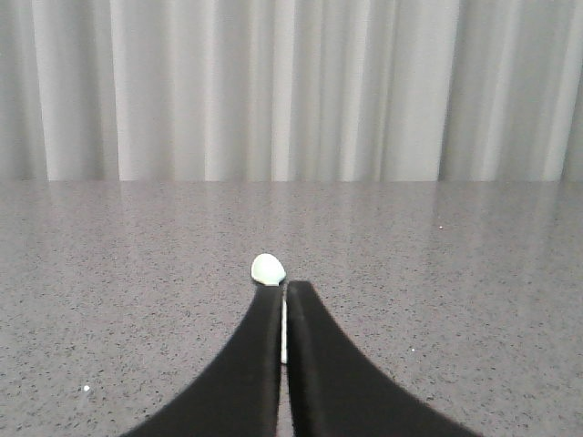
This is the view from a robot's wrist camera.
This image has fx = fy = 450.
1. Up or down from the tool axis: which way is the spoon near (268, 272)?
down
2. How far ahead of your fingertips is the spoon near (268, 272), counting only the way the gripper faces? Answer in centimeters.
26.3
